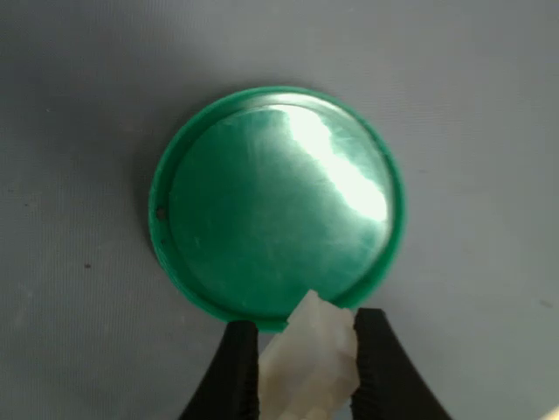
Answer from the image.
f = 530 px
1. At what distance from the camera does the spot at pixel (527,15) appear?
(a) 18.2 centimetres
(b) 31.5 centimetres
(a) 18.2 centimetres
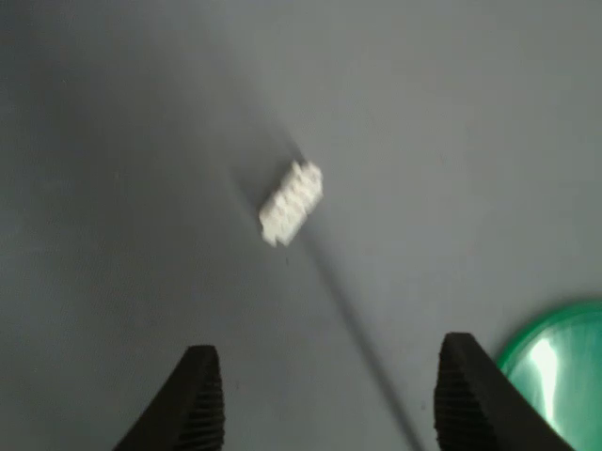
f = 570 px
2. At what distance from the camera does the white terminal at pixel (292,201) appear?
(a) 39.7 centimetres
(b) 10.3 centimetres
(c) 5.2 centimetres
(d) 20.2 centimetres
(d) 20.2 centimetres
